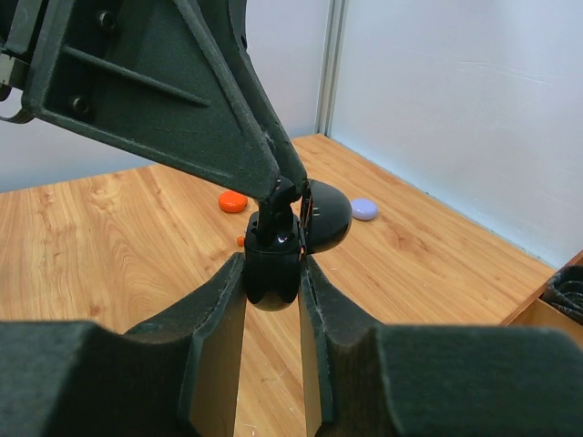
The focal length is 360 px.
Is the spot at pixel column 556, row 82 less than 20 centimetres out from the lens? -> No.
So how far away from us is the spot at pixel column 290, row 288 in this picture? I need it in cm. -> 12.3 centimetres.
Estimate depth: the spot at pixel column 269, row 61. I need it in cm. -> 77.9 centimetres.
